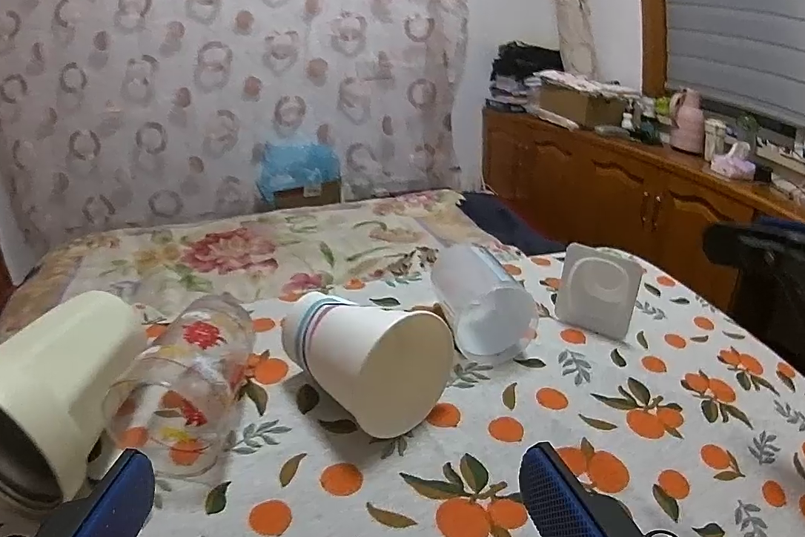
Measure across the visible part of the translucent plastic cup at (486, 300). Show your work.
Real span ≈ 8.8 cm
Endpoints: (464, 243), (509, 357)
Span in the image = √((509 - 464)² + (357 - 243)²) = 123 px
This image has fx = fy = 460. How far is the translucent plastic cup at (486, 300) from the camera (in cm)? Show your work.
Depth = focal length × real span / span in the image = 460 × 8.8 / 123 = 32.9 cm
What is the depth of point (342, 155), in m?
2.091
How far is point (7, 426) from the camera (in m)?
0.216
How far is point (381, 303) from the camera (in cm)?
37.5
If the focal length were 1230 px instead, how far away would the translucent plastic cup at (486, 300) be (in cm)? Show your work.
Depth = focal length × real span / span in the image = 1230 × 8.8 / 123 = 88.0 cm
